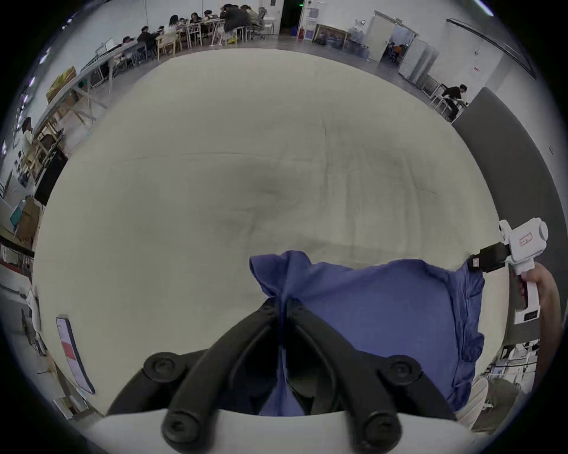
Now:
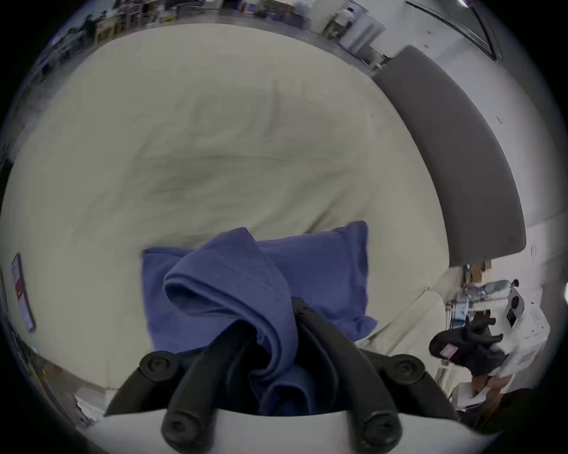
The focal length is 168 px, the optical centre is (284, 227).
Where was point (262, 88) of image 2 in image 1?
[408, 176]
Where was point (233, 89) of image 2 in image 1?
[385, 177]
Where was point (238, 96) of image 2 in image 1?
[393, 193]
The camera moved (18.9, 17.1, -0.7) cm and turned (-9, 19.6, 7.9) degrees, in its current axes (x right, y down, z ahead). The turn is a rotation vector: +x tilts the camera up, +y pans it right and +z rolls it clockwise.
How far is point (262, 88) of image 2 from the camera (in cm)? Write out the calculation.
In image 1: (408, 176)
Lens distortion: too large to triangulate
Estimated depth ≈ 32.9 cm
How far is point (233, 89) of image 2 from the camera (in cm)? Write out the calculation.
In image 1: (385, 177)
Lens distortion: too large to triangulate
Estimated depth ≈ 29.3 cm
